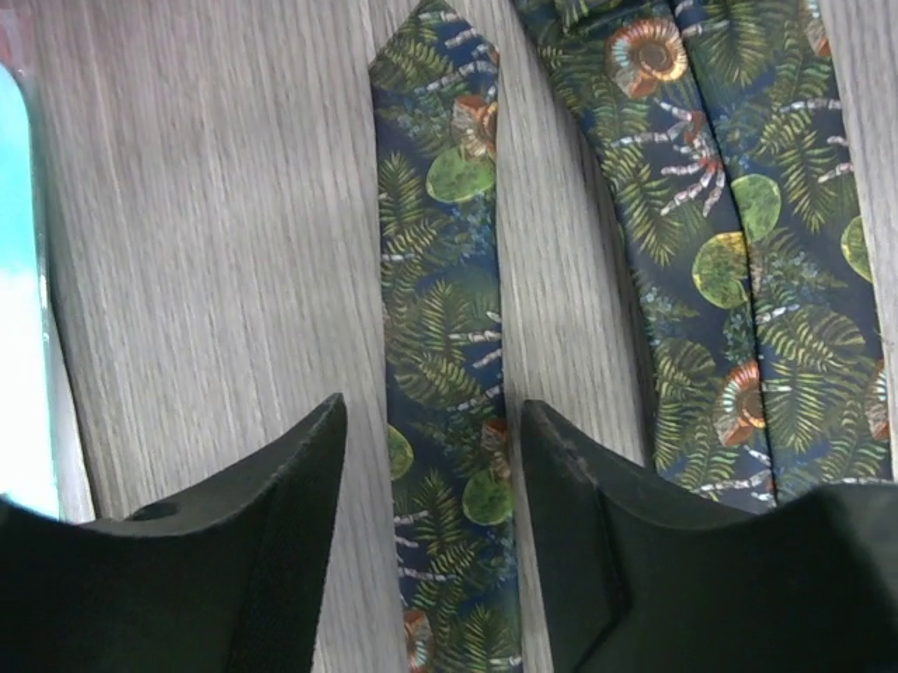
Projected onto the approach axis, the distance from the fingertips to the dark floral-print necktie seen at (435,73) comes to 0.066 m.
